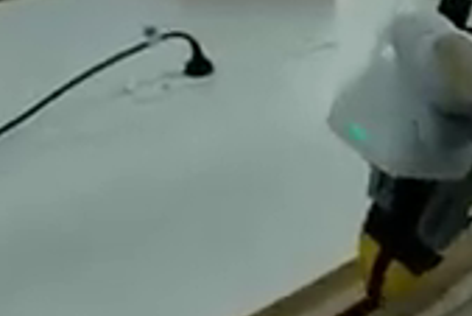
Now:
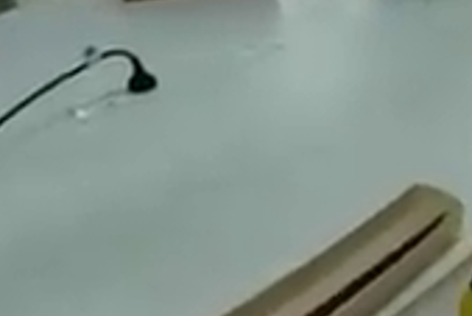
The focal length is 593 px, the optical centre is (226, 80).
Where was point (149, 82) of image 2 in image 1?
[206, 67]
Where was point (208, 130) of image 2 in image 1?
[264, 118]
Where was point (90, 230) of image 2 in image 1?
[143, 208]
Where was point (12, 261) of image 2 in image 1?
[61, 232]
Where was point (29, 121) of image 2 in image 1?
[82, 96]
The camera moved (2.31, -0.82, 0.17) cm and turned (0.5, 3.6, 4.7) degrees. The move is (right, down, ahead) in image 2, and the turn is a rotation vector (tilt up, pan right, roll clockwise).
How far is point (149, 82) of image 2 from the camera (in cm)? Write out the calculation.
In image 1: (206, 67)
Lens distortion: small
Corrected for the turn = (206, 67) rotated by (-0.5, -3.6, -4.7) degrees = (168, 75)
Parallax in x = 168 - 149 = 19 px
Pixels from centre = 168 - 226 = -58 px
Depth = (focal length * move right - pixels from centre * move ahead) / parallax = (593 * 2.31 - (-58) * 0.17) / 19 = (1369.83 - (-9.86)) / 19 = 1379.69 / 19 = 72.6 cm
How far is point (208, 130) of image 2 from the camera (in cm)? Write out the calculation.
In image 1: (264, 118)
Lens distortion: small
Corrected for the turn = (264, 118) rotated by (-0.5, -3.6, -4.7) degrees = (230, 121)
Parallax in x = 230 - 208 = 22 px
Pixels from centre = 230 - 226 = 4 px
Depth = (focal length * move right - pixels from centre * move ahead) / parallax = (593 * 2.31 - 4 * 0.17) / 22 = (1369.83 - 0.68) / 22 = 1369.15 / 22 = 62.2 cm
